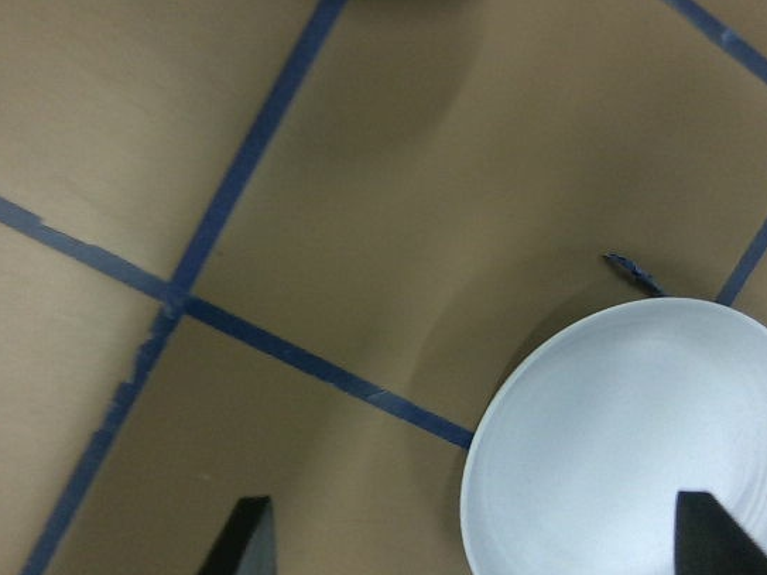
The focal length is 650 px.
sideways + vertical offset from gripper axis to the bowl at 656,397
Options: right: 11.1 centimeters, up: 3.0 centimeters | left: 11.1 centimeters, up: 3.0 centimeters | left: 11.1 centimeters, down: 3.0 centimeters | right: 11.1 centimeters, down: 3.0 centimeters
right: 11.1 centimeters, down: 3.0 centimeters
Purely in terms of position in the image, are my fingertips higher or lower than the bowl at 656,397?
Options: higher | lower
lower
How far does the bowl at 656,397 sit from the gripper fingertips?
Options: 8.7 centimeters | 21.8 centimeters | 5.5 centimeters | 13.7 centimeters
21.8 centimeters
